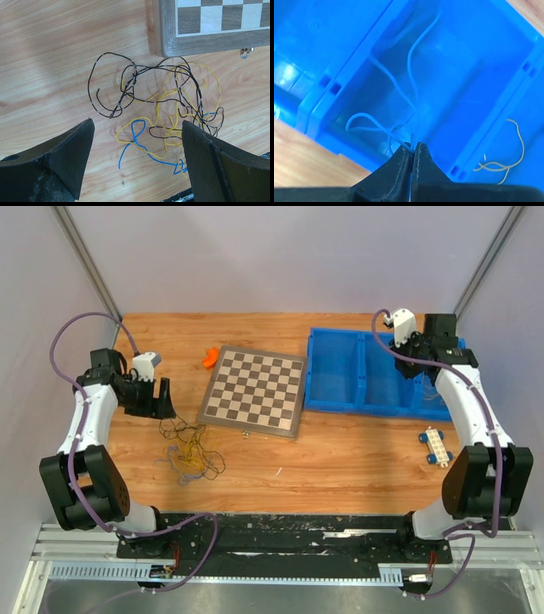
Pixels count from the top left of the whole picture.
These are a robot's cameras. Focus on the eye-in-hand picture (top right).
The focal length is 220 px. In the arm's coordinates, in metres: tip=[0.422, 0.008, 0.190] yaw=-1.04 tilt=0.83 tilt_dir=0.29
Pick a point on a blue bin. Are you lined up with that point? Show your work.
Blue bin: at (491, 103)
Going straight down, the gripper lands at: (386, 125)
Error right in the picture ~ 0.105 m
Error up in the picture ~ 0.031 m
Picture right, in the arm's axes = (cos(yaw), sin(yaw)) = (cos(-1.04), sin(-1.04)) = (0.506, -0.862)
Picture up, in the arm's axes = (-sin(yaw), cos(yaw)) = (0.862, 0.506)
Move = error right * picture right + error up * picture up = 0.105 * (0.506, -0.862) + 0.031 * (0.862, 0.506) = (0.080, -0.075) m
New position = tip + move = (0.422, 0.008) + (0.080, -0.075) = (0.502, -0.067) m
Distance to move = sqrt(0.080**2 + (-0.075)**2) = 0.110 m
Lined up (within 0.02 m)? 0.110 >= 0.02, so no
